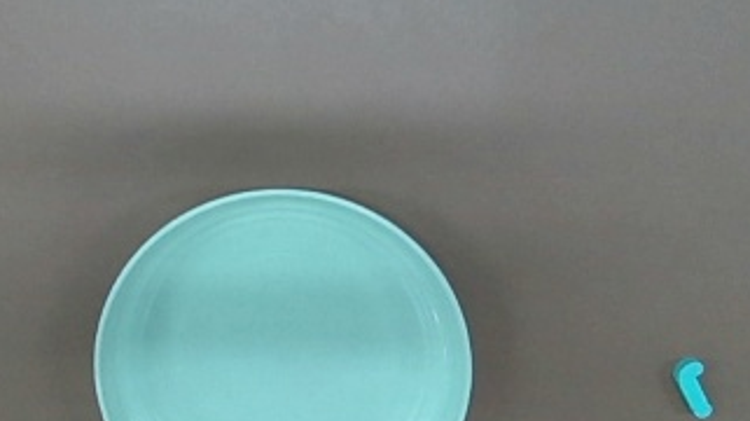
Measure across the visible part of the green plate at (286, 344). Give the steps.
Actual span ≈ 19.7 cm
Opposite edges: (96, 367), (470, 367)
Apparent span = 470 − 96 = 374 px
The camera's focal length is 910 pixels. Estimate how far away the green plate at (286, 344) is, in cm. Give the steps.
Depth = focal length × actual span / apparent span = 910 × 19.7 / 374 = 47.9 cm
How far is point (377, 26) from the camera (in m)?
0.46
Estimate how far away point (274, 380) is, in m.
0.50
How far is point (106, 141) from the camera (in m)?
0.48
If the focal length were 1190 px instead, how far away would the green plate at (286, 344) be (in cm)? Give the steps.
Depth = focal length × actual span / apparent span = 1190 × 19.7 / 374 = 62.7 cm
